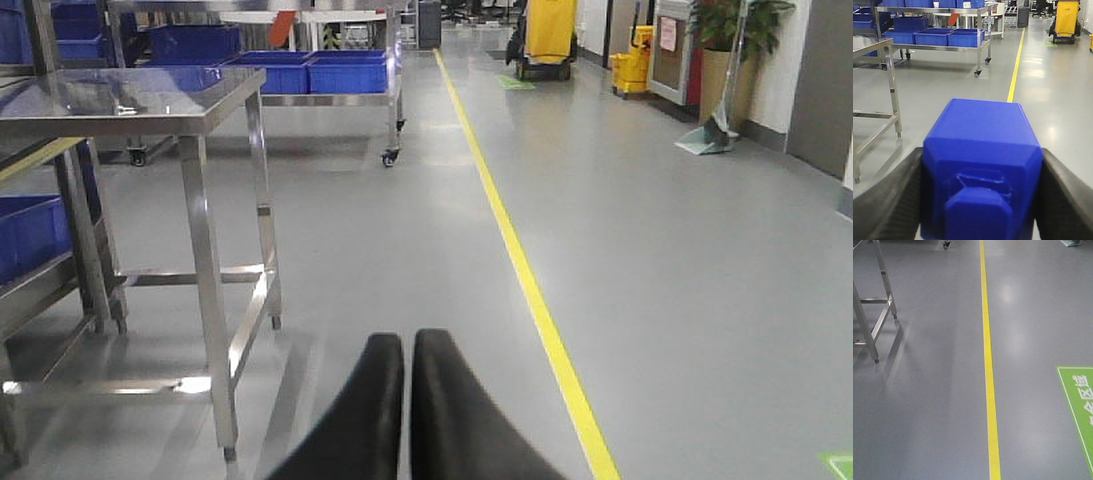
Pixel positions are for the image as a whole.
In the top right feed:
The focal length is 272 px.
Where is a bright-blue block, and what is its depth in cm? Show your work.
Pixel: (982, 157)
Endpoints: (923, 168), (1040, 171)
Span in the image = √((1040 - 923)² + (171 - 168)²) = 117 px
True span ≈ 4.4 cm
Distance from the camera = focal length × true span / span in the image = 272 × 4.4 / 117 = 10.2 cm
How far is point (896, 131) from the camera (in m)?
2.144
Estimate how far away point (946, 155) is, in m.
0.103
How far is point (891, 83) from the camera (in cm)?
200.1
